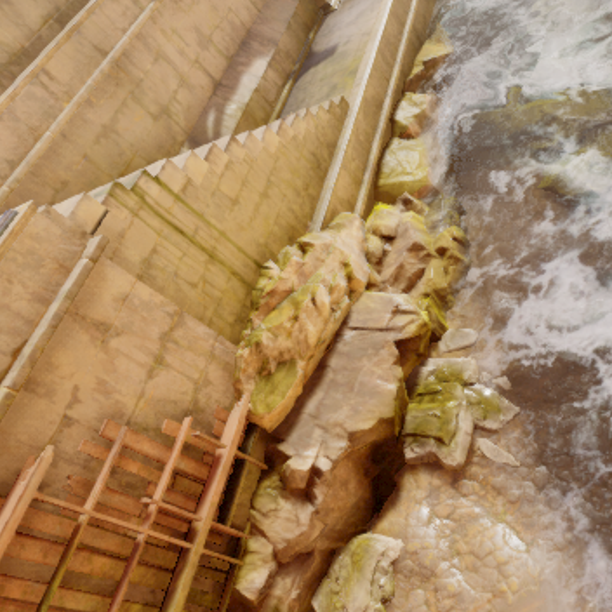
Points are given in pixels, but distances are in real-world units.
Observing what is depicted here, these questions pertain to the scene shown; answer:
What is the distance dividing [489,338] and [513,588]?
118 inches

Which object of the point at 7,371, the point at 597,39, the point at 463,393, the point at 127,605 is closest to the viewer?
the point at 7,371

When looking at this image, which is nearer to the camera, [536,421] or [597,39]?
[536,421]

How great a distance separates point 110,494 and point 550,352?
5.21 m

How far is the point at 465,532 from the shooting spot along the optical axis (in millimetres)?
6242

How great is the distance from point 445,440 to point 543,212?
12.8 feet

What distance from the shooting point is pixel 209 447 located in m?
6.72

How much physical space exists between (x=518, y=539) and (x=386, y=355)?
2.61m

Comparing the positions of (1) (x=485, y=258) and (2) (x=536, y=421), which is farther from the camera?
(1) (x=485, y=258)

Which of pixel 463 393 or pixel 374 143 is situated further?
pixel 374 143

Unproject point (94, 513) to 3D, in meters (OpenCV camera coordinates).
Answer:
(-1.80, 1.80, 5.53)

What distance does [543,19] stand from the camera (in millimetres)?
11961

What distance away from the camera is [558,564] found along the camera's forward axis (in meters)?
5.63

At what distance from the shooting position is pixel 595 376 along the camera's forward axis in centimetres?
649

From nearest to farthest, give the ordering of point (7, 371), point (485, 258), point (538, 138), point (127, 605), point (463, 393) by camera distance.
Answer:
point (7, 371) < point (127, 605) < point (463, 393) < point (485, 258) < point (538, 138)

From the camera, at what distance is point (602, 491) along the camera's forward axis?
5.83m

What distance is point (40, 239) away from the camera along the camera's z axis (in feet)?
18.5

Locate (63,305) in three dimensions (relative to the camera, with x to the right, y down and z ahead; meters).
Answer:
(-2.17, -0.05, 5.60)

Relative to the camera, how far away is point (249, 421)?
283 inches

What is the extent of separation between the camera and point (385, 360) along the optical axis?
7.31 metres

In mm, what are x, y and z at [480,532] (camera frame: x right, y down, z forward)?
(1961, 2466, 6175)

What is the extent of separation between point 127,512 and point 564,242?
6.36 m

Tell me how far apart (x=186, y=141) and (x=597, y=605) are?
9421 millimetres
